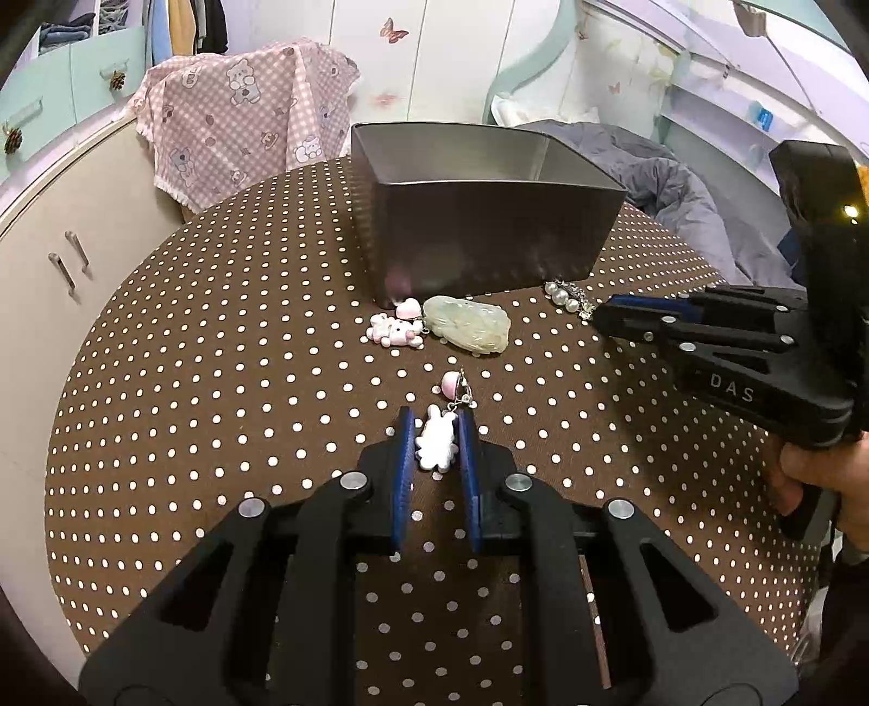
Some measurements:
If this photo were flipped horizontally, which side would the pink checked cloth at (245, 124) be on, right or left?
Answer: right
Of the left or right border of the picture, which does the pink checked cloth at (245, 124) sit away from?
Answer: right
